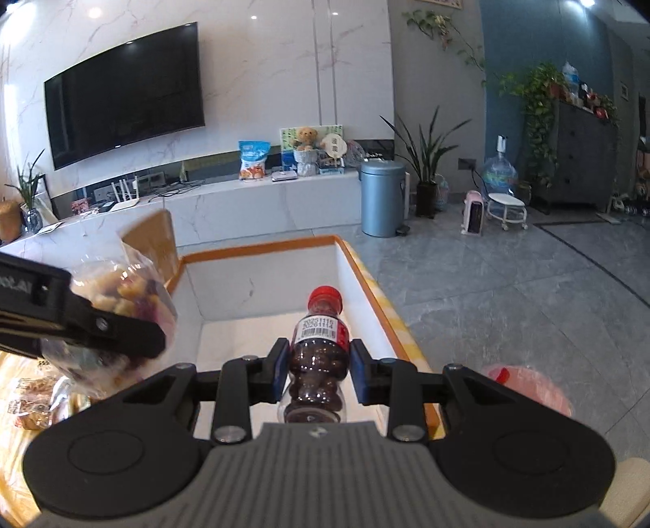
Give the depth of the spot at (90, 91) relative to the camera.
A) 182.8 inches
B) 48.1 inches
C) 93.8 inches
B
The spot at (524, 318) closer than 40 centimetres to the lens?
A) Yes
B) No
B
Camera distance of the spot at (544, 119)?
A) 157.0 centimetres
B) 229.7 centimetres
A
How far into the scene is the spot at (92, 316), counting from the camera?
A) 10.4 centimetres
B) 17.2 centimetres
A
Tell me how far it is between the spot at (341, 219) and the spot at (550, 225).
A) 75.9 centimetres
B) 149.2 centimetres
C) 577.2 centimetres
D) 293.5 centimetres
B
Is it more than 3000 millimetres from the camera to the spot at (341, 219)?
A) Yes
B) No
B
